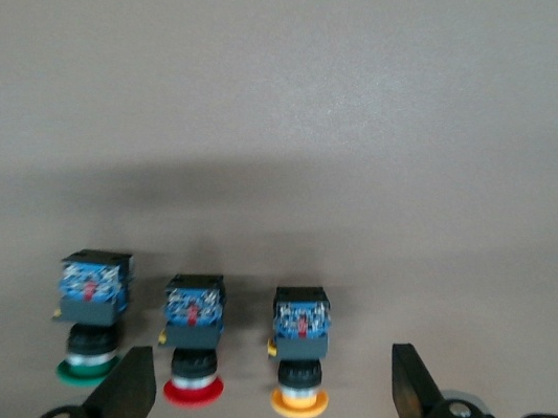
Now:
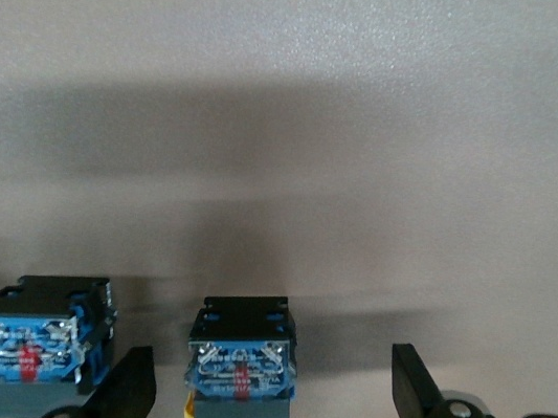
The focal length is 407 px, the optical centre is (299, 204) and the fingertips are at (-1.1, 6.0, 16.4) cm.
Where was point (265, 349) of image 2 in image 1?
[315, 308]
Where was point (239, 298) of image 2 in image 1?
[295, 285]
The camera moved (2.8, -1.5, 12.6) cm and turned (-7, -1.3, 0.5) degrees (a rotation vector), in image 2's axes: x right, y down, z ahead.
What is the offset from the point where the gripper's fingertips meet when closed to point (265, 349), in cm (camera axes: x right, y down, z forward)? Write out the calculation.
Match in image 1: (315, 308)
Lens distortion: small
Without the rotation = (315, 308) rotated by (7, 1.3, -0.5) degrees = (324, 256)
Disparity in y = 256 - 349 = -93 px
Pixels from centre = 256 - 204 = 52 px
Depth = (focal length * move down - pixels from centre * move ahead) / disparity = (407 * (-1.5) - 52 * 12.6) / (-93) = (-610.5 - 655.2) / (-93) = -1265.7 / (-93) = 13.6 cm
Right of the camera = (x - centre x) * depth / focal length = (265 - 299) * 13.6 / 407 = -1.1 cm
Down from the camera = (y - centre y) * depth / focal length = (349 - 204) * 13.6 / 407 = 4.8 cm
Offset = (right, down, depth) - fingertips = (-1.1, 4.8, 13.6) - (-1.1, 6.0, 16.4) = (0.0, -1.2, -2.8) cm
Between the fingers? maybe
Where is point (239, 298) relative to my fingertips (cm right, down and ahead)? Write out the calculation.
Match in image 1: (295, 285)
Lens distortion: small
Without the rotation = (295, 285) rotated by (7, 1.3, -0.5) degrees = (305, 234)
Disparity in x = 305 - 239 = 66 px
Pixels from centre = 305 - 299 = 6 px
Depth = (focal length * move right - pixels from centre * move ahead) / disparity = (407 * 2.8 - 6 * 12.6) / 66 = (1139.6 - 75.6) / 66 = 1064 / 66 = 16.1 cm
Right of the camera = (x - centre x) * depth / focal length = (239 - 299) * 16.1 / 407 = -2.4 cm
Down from the camera = (y - centre y) * depth / focal length = (298 - 204) * 16.1 / 407 = 3.7 cm
Offset = (right, down, depth) - fingertips = (-2.4, 3.7, 16.1) - (-1.1, 6.0, 16.4) = (-1.3, -2.3, -0.3) cm
Between the fingers? no
